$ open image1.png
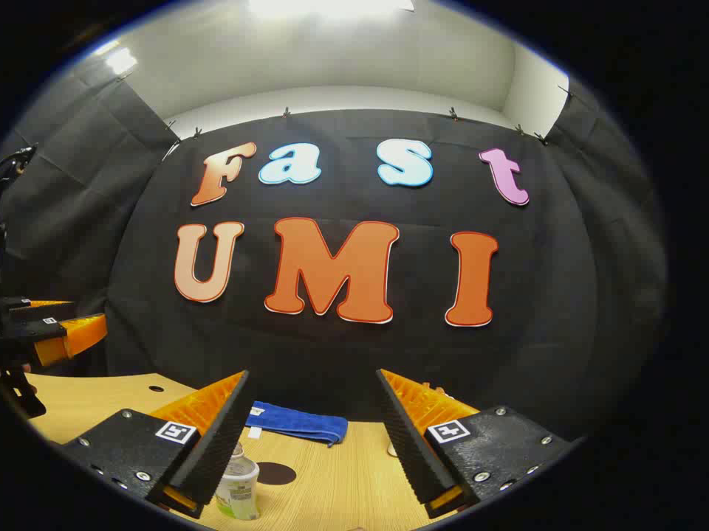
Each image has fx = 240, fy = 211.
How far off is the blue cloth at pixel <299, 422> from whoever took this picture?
Around 487 mm.
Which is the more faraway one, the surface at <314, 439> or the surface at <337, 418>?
The surface at <337, 418>.
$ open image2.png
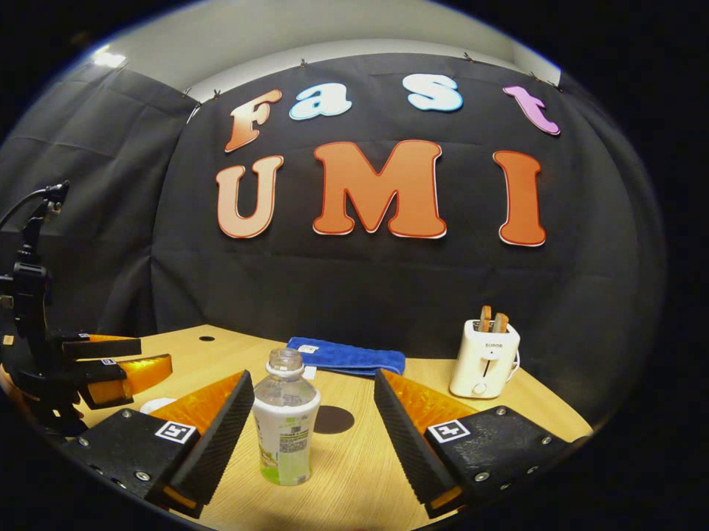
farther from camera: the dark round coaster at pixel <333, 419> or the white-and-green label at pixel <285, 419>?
The dark round coaster.
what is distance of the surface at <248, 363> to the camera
Around 491 mm.
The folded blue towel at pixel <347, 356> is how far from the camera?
Around 548 mm.
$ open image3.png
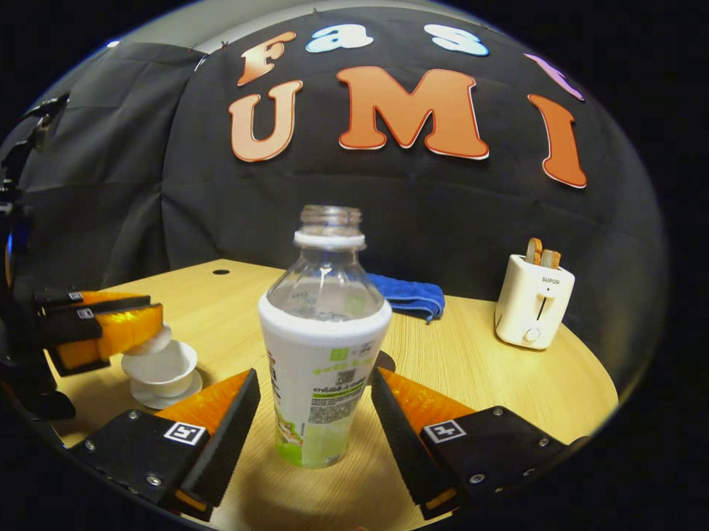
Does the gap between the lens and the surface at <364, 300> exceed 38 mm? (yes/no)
Yes.
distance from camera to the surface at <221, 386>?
Around 102 mm.
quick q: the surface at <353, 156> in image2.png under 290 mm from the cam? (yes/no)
No.
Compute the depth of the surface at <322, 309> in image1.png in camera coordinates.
Around 596 mm.
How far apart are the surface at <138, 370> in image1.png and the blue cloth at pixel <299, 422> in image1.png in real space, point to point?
Around 623 mm.
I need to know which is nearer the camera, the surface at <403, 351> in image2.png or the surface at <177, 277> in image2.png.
The surface at <403, 351> in image2.png.
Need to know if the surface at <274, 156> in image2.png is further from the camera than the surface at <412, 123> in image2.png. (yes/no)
Yes.
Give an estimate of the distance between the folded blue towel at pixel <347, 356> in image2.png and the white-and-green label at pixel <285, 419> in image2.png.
Around 421 mm.
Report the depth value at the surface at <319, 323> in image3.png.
Around 80 mm.
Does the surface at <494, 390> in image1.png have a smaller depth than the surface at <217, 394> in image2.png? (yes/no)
No.
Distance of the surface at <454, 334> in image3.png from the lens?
Around 386 mm.
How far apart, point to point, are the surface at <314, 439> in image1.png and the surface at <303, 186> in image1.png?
Around 845 mm.
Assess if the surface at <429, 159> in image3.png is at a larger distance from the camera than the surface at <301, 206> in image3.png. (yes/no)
No.
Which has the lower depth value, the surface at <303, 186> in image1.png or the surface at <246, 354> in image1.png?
The surface at <246, 354> in image1.png.
